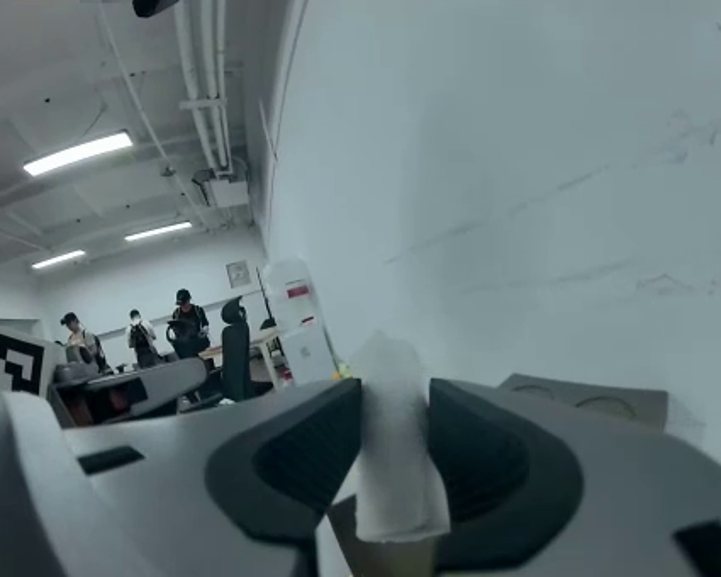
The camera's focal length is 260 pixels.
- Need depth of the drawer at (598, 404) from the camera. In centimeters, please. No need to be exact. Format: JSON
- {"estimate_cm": 22}
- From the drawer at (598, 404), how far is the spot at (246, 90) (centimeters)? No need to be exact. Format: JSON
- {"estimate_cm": 316}
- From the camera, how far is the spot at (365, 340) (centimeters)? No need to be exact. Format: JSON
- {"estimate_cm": 98}
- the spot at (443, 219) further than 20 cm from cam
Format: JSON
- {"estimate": true}
